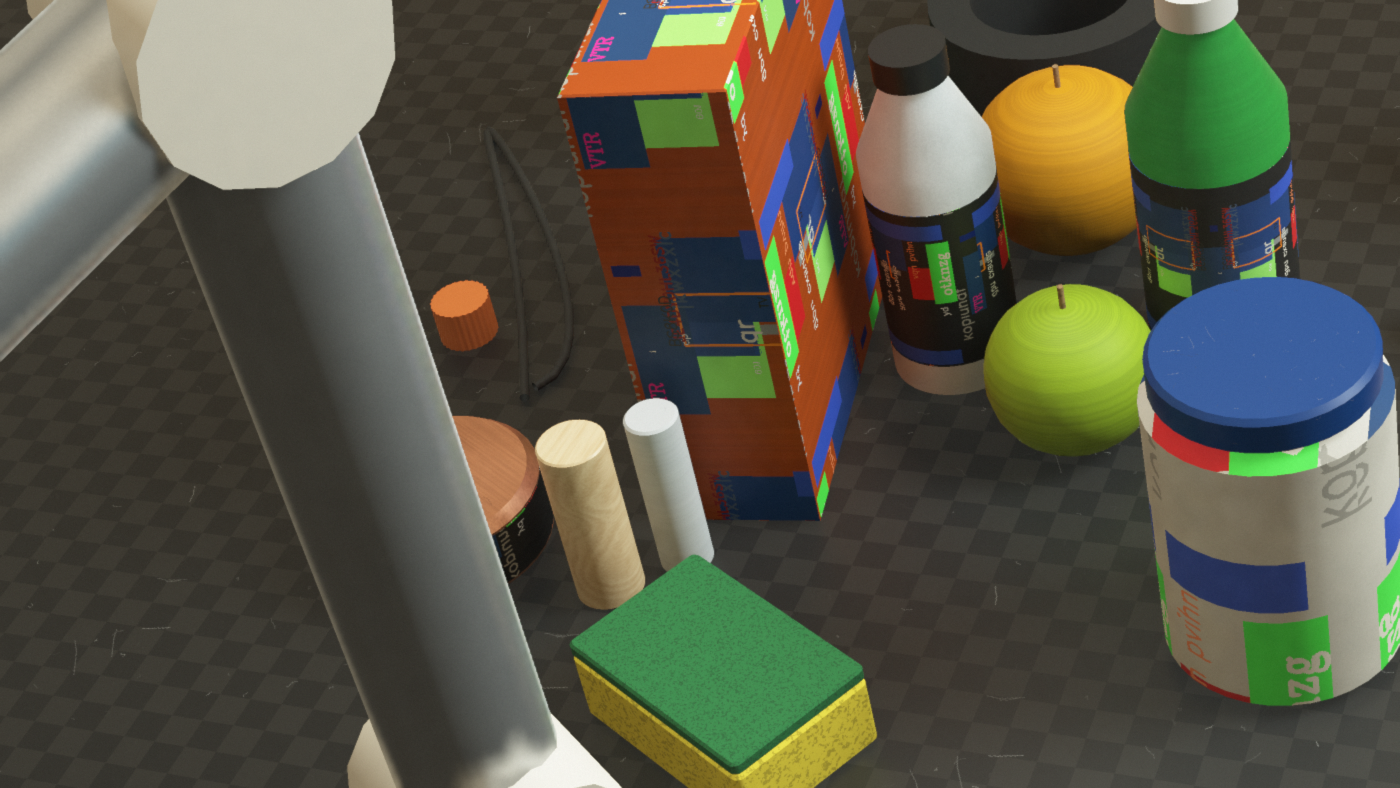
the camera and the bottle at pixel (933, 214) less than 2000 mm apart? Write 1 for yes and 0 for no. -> 1
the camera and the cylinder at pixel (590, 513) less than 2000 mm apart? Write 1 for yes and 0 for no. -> 1
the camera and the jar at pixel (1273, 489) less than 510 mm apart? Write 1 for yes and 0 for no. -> 0
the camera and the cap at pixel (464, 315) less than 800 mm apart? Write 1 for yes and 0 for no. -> 0
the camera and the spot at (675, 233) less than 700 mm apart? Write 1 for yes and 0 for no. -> 0
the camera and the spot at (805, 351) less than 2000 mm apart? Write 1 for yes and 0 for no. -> 1
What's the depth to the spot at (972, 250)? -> approximately 1097 mm
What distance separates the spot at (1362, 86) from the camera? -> approximately 1252 mm
